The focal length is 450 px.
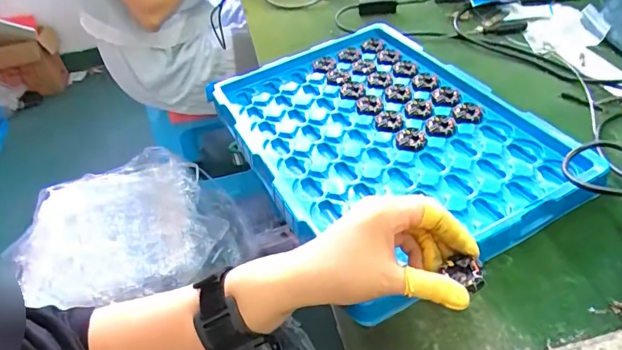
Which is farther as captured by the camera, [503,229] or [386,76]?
[386,76]

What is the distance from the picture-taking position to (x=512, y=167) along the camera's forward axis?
442 millimetres

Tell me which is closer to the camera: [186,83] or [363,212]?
[363,212]

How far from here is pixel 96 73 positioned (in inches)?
97.74

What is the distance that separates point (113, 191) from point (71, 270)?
0.19m

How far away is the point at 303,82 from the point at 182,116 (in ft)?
2.07

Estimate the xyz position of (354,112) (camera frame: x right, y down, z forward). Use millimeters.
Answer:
(52, -74, 532)

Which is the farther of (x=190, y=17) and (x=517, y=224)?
(x=190, y=17)

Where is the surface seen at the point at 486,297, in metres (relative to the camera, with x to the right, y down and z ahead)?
(0.138, 0.096, 0.357)

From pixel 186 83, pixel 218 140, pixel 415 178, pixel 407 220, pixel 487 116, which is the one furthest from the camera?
pixel 218 140

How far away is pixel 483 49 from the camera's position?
618 millimetres

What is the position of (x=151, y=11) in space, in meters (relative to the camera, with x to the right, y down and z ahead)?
(-0.316, -0.323, 0.887)

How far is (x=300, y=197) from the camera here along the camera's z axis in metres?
0.44

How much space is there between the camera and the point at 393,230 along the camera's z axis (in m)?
0.32

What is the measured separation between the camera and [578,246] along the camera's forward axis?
0.38m

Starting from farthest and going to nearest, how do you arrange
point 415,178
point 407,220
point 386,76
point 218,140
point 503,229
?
point 218,140, point 386,76, point 415,178, point 503,229, point 407,220

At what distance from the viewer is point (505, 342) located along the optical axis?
1.077 feet

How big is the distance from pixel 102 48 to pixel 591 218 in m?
1.09

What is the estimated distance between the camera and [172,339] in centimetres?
33.5

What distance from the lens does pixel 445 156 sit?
0.46m

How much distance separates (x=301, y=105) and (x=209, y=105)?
1.947ft

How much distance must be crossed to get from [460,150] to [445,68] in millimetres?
141

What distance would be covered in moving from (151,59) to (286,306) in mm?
898
